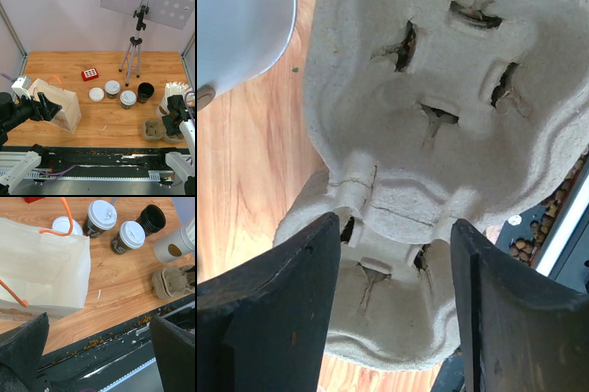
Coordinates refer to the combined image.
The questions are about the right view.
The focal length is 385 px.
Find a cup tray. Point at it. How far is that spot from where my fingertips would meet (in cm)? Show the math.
Where the fingertips would meet: at (393, 222), depth ≈ 14.9 cm
Cup tray: at (463, 79), depth ≈ 17.2 cm
Ahead = object depth - fingertip depth = 17.2 - 14.9 = 2.3 cm
Right of the fingertips ≈ 3.0 cm
Down from the fingertips ≈ -6.1 cm
Total distance = √(ahead² + right² + down²) = √(2.3² + 3.0² + (-6.1)²) = 7.2 cm
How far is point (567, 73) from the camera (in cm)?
13.7
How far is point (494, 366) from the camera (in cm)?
7.0
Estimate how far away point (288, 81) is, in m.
0.23
